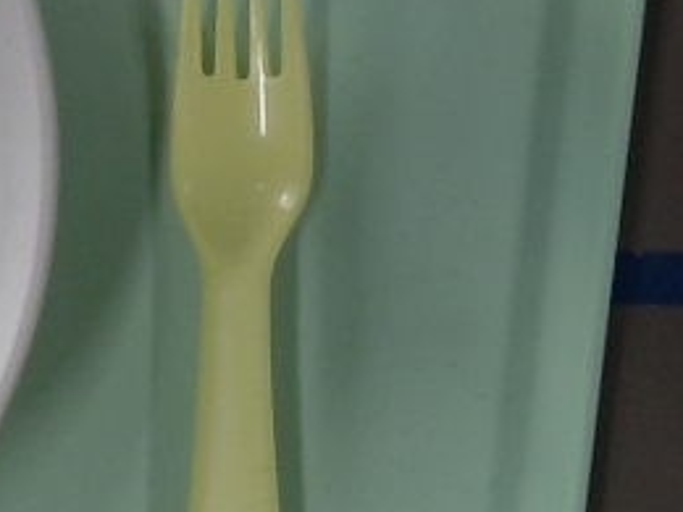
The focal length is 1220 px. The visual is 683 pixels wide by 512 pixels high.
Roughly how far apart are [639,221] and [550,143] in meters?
0.022

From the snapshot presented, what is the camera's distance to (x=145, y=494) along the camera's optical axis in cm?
22.4

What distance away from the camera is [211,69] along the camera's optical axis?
0.218 m

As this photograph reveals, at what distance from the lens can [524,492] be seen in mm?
225

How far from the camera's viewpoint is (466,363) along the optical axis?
0.224 metres

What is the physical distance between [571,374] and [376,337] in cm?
3.5

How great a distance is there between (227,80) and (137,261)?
0.037 m

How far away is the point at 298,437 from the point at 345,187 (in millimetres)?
47

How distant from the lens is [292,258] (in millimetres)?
222

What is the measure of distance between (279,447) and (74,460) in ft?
0.125

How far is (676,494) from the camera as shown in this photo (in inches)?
8.97

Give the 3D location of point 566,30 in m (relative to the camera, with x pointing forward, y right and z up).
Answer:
(0.220, 0.040, 0.040)

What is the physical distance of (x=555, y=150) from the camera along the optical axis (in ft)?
0.727

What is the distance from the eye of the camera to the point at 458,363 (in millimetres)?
224

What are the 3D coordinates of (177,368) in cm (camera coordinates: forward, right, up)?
(22.2, -3.0, -2.1)

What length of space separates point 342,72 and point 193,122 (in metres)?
0.028

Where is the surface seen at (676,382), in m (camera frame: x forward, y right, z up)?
(0.226, 0.061, -0.023)

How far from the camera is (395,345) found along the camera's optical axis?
0.733 ft
